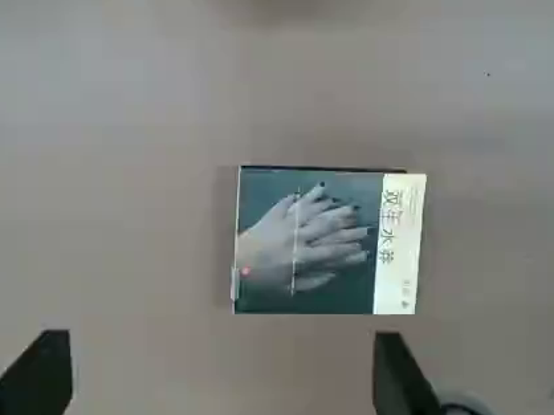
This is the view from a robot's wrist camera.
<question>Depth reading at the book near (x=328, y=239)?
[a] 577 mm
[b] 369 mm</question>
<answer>a</answer>
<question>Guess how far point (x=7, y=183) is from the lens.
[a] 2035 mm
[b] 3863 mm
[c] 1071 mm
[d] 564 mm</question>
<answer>d</answer>
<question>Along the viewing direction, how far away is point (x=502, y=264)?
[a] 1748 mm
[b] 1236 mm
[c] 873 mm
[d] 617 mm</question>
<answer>d</answer>
